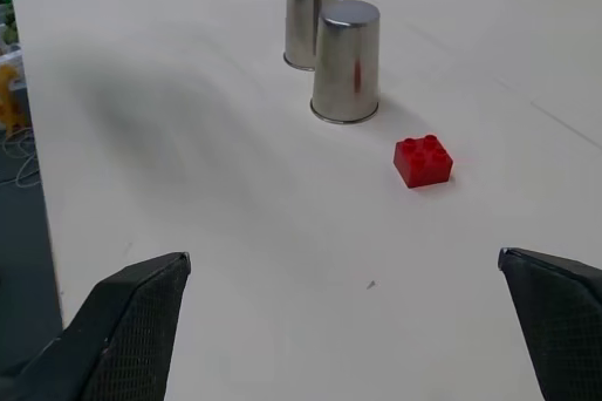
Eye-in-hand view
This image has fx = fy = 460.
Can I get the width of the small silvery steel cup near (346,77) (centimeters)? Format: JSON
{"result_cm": 5}

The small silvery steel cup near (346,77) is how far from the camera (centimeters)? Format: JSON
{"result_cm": 35}

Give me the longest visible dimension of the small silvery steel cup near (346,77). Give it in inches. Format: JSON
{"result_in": 4}

